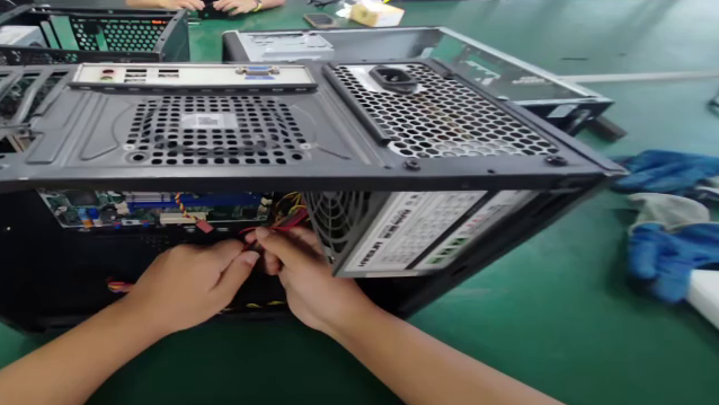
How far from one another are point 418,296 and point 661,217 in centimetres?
43.3

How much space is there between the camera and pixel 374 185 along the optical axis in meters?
0.168

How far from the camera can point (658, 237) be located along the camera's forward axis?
567 millimetres

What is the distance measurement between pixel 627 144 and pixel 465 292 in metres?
0.540

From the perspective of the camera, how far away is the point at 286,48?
547mm

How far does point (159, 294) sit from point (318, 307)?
130 mm

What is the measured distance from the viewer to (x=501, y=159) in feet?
0.647

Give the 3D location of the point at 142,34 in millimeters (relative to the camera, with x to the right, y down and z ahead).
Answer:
(-420, -462, 597)

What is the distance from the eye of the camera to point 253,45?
52.6 centimetres

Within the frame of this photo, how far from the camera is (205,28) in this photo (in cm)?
102.6

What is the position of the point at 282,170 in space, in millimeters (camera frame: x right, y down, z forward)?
(-31, -18, 153)

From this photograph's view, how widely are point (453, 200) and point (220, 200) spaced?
0.232 meters

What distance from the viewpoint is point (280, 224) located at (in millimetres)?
342

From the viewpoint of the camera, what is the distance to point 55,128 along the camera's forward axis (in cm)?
12.9

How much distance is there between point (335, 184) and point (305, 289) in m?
0.184

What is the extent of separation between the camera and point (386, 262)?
0.266 m

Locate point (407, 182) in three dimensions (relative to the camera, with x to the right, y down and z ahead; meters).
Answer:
(0.018, -0.012, 0.173)
